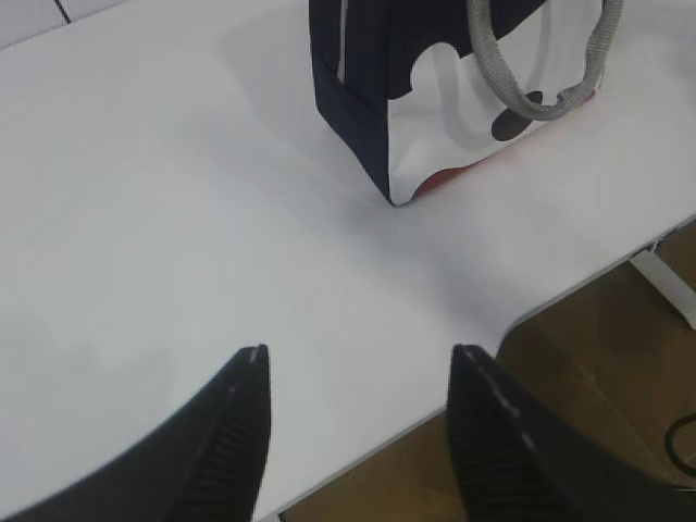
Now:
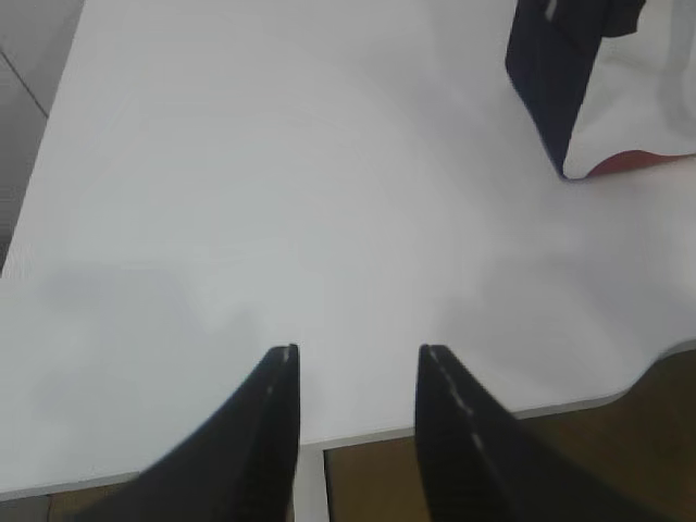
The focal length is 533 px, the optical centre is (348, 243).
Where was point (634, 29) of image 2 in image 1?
[410, 88]
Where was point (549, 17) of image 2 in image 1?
[341, 80]
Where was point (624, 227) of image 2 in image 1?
[452, 235]
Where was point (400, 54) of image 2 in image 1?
[220, 119]
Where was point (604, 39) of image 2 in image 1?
[389, 101]
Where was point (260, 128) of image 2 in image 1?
[106, 232]
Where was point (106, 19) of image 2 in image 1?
out of view
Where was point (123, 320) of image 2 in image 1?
[31, 478]
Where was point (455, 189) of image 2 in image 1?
[309, 241]
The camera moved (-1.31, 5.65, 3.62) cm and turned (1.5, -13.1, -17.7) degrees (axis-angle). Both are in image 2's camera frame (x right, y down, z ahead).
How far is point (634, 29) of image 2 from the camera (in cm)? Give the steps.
Same point in image 1: (410, 88)
Lens distortion: small
Corrected for the turn = (410, 88) rotated by (-1.5, 13.1, 17.7) degrees = (582, 140)
Shift in y = 140 - 29 = 111 px
Pixels from centre = 140 - 243 = -103 px
Depth = (focal length × move down - pixels from centre × move ahead) / shift = (533 × 5.65 - (-103) × 3.62) / 111 = (3011.45 - (-372.86)) / 111 = 3384.31 / 111 = 30.5 cm
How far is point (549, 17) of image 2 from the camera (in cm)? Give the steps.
Same point in image 1: (341, 80)
Lens distortion: small
Corrected for the turn = (341, 80) rotated by (-1.5, 13.1, 17.7) degrees = (512, 115)
Shift in y = 115 - 17 = 98 px
Pixels from centre = 115 - 243 = -128 px
Depth = (focal length × move down - pixels from centre × move ahead) / shift = (533 × 5.65 - (-128) × 3.62) / 98 = (3011.45 - (-463.36)) / 98 = 3474.81 / 98 = 35.5 cm
